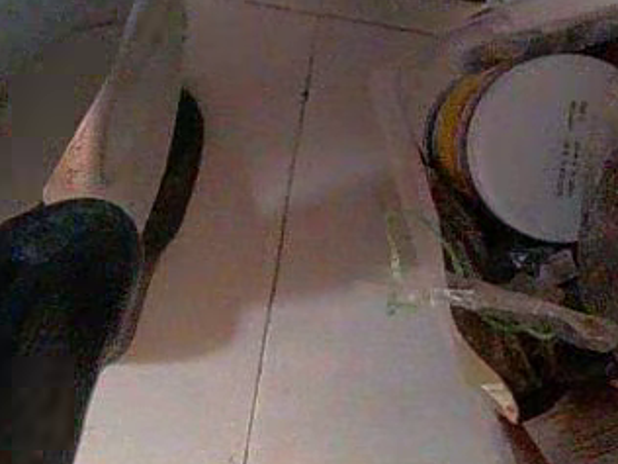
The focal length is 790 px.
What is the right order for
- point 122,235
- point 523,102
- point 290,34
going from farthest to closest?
1. point 290,34
2. point 523,102
3. point 122,235

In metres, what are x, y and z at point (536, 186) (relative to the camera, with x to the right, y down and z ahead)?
(0.105, -0.021, 0.362)

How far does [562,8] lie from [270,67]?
241 mm

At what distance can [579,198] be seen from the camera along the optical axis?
14.06 inches

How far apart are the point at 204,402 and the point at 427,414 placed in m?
0.158

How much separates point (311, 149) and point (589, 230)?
24.2 centimetres

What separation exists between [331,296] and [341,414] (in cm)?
8.4

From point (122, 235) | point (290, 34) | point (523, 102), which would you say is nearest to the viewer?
point (122, 235)

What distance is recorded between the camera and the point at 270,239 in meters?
0.551

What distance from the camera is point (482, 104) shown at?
0.360m

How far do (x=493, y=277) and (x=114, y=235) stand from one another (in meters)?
0.308

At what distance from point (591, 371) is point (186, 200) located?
11.78 inches

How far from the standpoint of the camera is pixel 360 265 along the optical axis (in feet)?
1.830

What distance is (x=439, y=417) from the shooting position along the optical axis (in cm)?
57.6

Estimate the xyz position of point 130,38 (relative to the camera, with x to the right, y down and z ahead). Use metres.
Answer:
(-0.045, -0.049, 0.198)

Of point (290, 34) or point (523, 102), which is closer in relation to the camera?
point (523, 102)

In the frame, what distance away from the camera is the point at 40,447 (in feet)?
0.244

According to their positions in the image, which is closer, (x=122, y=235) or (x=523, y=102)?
(x=122, y=235)

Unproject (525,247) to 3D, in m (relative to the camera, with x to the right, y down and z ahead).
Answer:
(0.102, 0.007, 0.374)

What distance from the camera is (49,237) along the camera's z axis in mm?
82

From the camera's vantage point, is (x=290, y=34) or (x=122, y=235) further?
(x=290, y=34)

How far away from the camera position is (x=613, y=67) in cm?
34.0

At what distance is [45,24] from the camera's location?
14.5 cm
